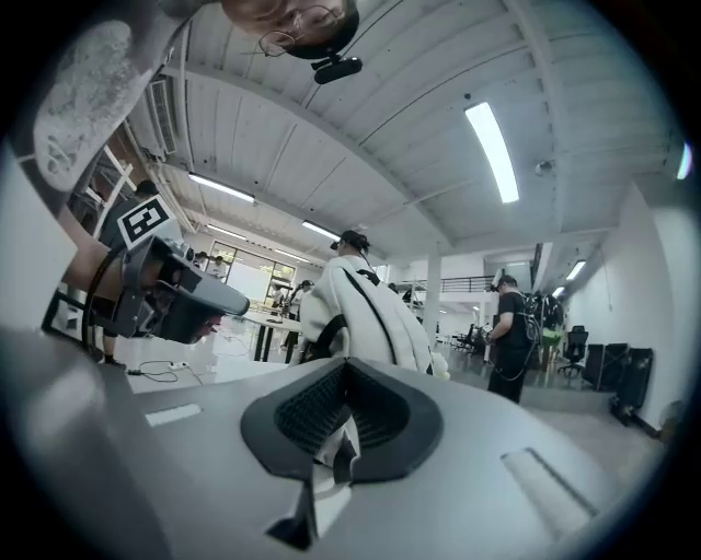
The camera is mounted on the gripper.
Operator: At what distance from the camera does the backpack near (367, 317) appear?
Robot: Close to 275 millimetres.
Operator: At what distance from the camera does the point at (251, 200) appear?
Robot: Close to 2524 millimetres.
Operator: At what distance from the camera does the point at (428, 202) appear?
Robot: Close to 2296 millimetres.
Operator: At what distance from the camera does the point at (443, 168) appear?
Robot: Close to 1642 millimetres.
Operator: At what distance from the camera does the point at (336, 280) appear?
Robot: Close to 314 millimetres.
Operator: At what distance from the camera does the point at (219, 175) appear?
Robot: Close to 2267 millimetres.
